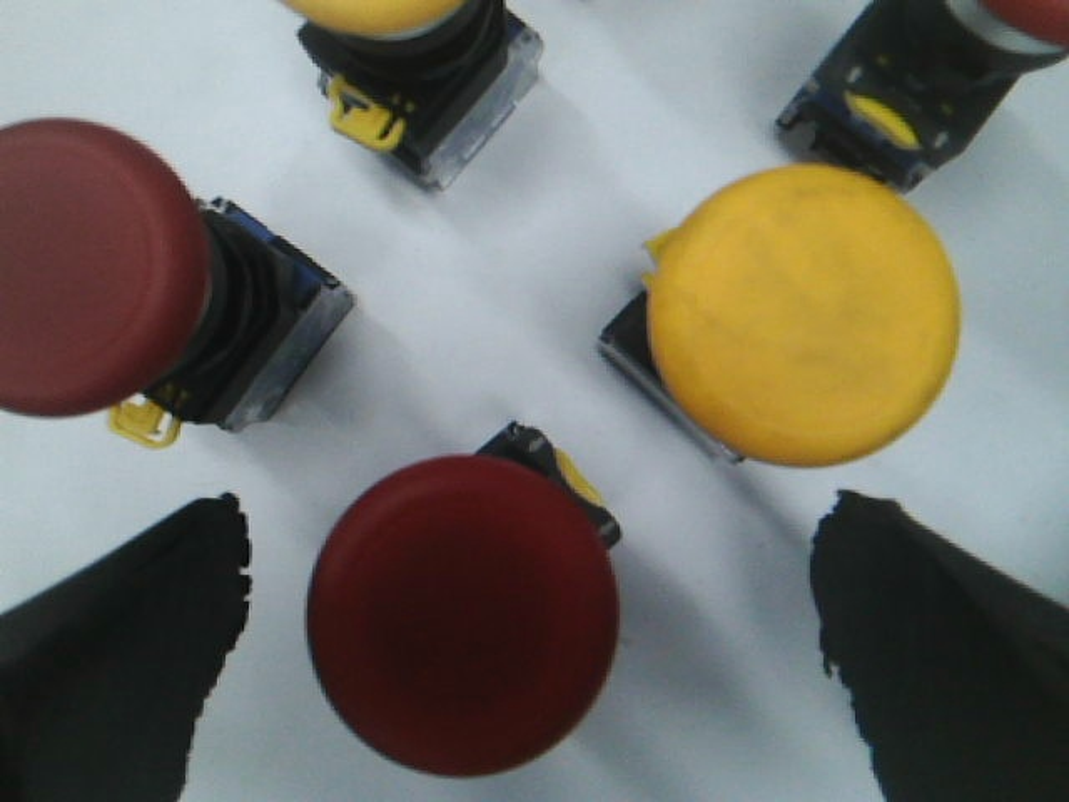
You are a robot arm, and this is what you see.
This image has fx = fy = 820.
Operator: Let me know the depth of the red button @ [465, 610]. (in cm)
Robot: Depth: 9.9cm.
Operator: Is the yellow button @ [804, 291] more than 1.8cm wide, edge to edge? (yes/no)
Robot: yes
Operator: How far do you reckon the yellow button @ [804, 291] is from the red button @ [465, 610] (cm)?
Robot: roughly 5.6cm
